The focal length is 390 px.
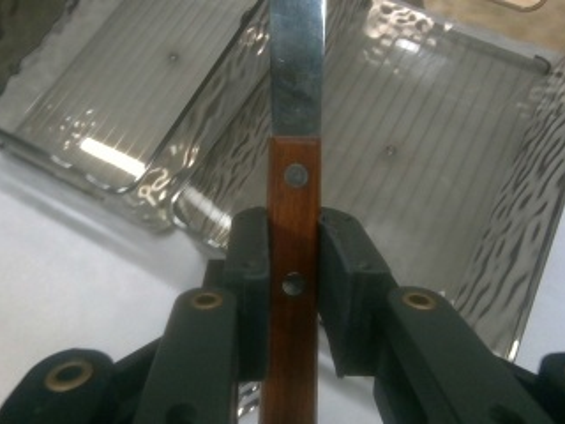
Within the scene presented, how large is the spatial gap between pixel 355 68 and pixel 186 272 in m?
0.195

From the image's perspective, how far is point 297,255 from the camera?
8.8 cm

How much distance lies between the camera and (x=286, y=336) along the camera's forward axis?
86 mm

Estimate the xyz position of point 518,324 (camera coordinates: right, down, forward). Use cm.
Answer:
(9.6, 4.6, 16.2)

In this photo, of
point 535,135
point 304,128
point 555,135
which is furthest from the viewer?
point 535,135

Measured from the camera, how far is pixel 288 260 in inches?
3.45

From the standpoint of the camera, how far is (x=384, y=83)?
0.949 feet

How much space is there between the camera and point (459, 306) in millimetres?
226

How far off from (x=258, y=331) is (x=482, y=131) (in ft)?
0.868

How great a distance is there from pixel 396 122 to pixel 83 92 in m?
0.234

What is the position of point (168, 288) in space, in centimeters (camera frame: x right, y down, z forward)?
(-7.1, 4.8, 23.6)

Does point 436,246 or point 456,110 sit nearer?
point 436,246

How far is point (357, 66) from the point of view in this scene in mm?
294

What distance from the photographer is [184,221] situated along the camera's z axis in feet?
0.807

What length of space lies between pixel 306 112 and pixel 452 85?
9.63 inches

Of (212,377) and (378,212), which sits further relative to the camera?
(378,212)

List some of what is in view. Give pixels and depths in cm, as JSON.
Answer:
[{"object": "wooden handle", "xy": [293, 265], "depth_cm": 8.8}, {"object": "steel blade", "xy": [295, 60], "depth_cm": 8.9}]

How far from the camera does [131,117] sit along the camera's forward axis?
27.6 cm
